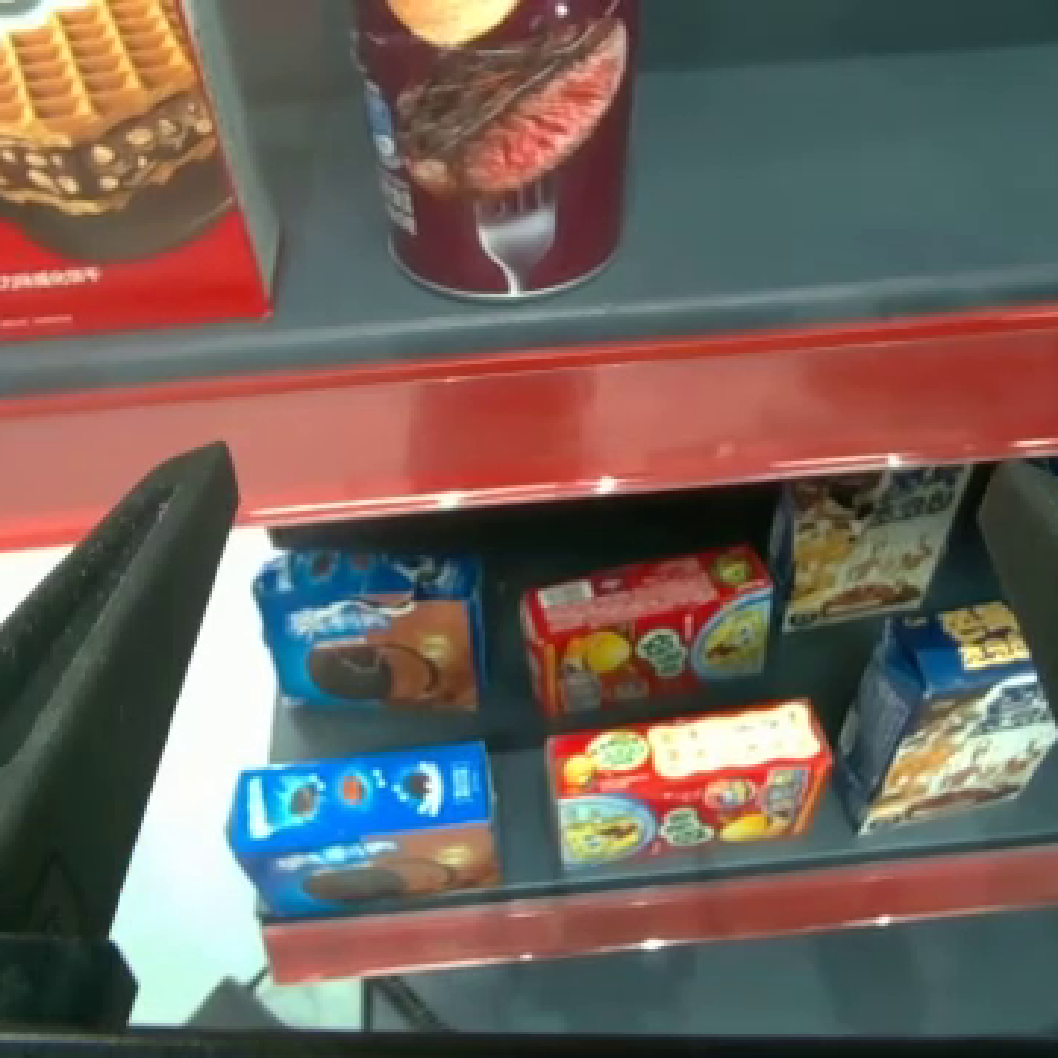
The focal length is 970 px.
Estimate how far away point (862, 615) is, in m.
0.606
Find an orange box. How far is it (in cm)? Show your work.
Position in the image: (680, 783)
Opposite edges: (557, 803), (830, 762)
Apparent span = √((830 - 557)² + (803 - 762)²) = 276 px
Real span ≈ 13.9 cm
Distance from the camera = focal length · real span / apparent span = 970 · 13.9 / 276 = 48.9 cm
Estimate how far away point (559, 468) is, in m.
0.251
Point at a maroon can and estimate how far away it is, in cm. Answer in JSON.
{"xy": [504, 74], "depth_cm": 20.6}
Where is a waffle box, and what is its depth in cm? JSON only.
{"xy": [7, 133], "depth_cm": 20.3}
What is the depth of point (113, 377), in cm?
23.8
